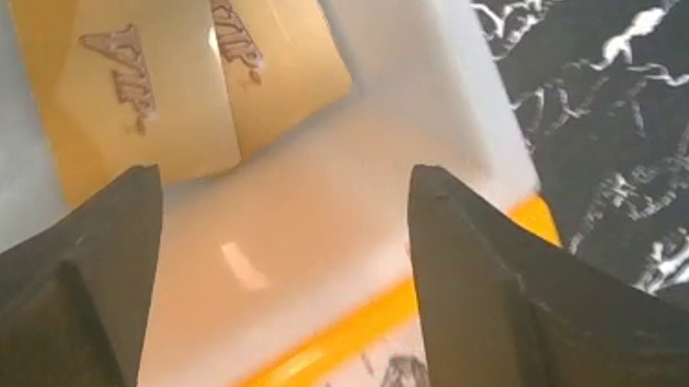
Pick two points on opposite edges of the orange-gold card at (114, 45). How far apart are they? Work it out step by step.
Actual size ~ 5.3 cm
Opposite edges: (26, 66), (211, 24)
Apparent size = sqrt((211 - 26)**2 + (66 - 24)**2) = 190 px
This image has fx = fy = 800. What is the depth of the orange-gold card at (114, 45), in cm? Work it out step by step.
Distance = focal length * actual size / apparent size = 800 * 5.3 / 190 = 22.3 cm
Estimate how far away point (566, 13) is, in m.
0.284
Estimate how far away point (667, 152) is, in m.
0.316
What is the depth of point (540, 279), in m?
0.084
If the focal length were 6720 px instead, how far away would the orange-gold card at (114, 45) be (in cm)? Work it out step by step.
Distance = focal length * actual size / apparent size = 6720 * 5.3 / 190 = 187.5 cm
